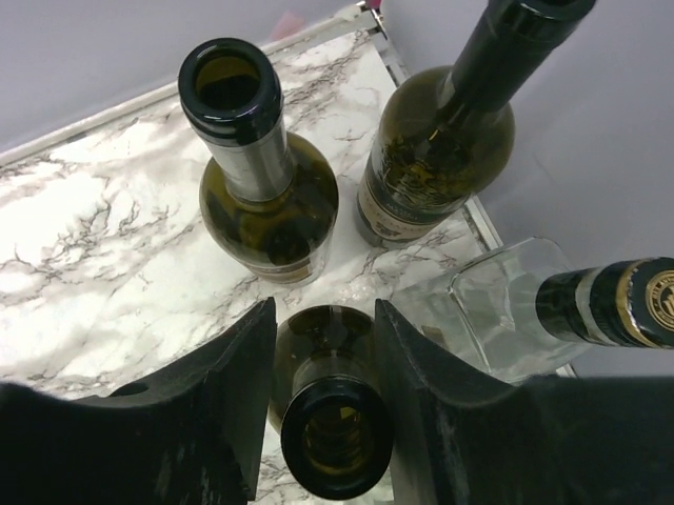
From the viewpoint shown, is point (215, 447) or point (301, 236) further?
point (301, 236)

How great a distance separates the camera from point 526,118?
0.341m

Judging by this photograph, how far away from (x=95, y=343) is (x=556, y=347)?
378 millimetres

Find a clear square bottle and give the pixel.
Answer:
(496, 310)

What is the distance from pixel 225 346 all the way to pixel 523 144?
342 mm

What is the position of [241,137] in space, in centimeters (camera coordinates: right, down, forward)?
(-2.8, -3.3, 11.5)

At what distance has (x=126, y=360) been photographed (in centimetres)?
37.5

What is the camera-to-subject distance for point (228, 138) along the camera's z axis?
11.5 cm

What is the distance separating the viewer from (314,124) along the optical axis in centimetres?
42.3

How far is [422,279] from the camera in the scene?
15.90 inches

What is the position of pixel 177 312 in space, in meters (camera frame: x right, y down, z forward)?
(-0.152, 0.054, 0.385)

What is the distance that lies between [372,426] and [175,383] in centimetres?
4.9

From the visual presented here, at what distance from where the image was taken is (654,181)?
10.17 inches

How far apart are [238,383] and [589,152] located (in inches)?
12.07

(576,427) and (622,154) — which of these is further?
(622,154)

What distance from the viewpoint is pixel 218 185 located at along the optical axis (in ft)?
0.632

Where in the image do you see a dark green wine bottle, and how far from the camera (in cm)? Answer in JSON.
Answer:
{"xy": [337, 392], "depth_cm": 10.3}

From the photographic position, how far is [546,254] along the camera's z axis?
205 mm

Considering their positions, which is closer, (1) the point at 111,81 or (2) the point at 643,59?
(2) the point at 643,59
